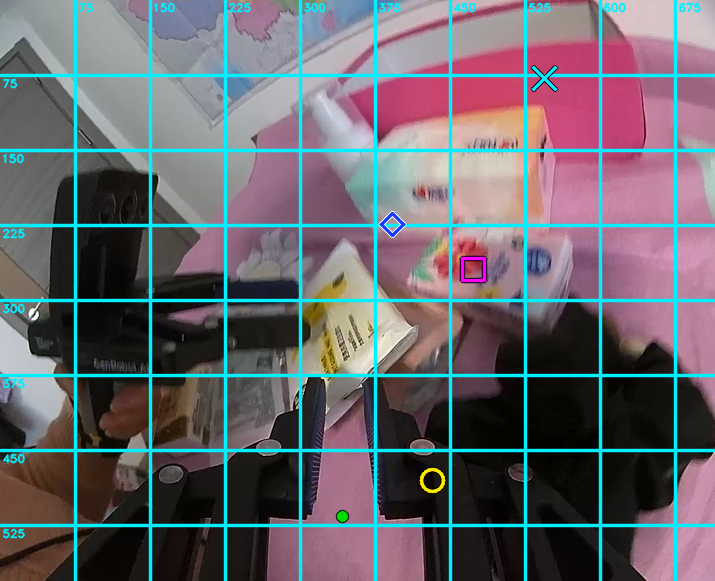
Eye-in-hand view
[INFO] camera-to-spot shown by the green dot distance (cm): 12.1
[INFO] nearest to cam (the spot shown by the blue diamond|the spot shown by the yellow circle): spot shown by the yellow circle
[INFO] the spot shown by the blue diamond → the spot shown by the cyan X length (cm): 14.7
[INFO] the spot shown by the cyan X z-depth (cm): 14.2
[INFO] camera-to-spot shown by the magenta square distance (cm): 14.5
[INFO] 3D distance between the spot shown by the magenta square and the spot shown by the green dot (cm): 13.0
